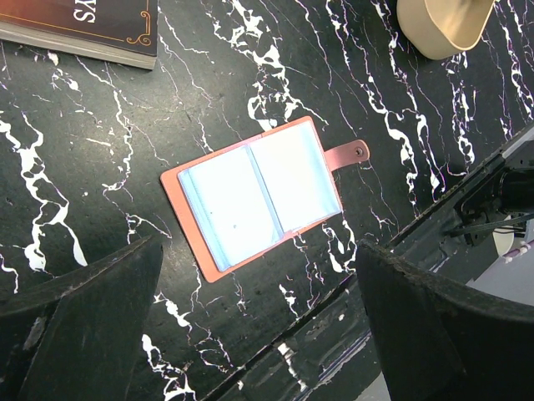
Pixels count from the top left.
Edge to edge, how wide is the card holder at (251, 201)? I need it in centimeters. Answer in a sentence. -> Measured across, the card holder at (251, 201) comes to 10 cm.
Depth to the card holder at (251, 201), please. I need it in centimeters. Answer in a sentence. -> Along the camera's viewing axis, the card holder at (251, 201) is 30 cm out.
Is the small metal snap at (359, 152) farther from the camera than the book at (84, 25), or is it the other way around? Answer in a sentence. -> Comparing the book at (84, 25) and the small metal snap at (359, 152), the more distant object is the small metal snap.
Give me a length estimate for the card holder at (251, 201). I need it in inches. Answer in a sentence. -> Judging from the image, the card holder at (251, 201) is about 7 in long.
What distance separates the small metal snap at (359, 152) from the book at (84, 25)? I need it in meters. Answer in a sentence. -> Measured point to point, the small metal snap at (359, 152) and the book at (84, 25) are 0.25 m apart.
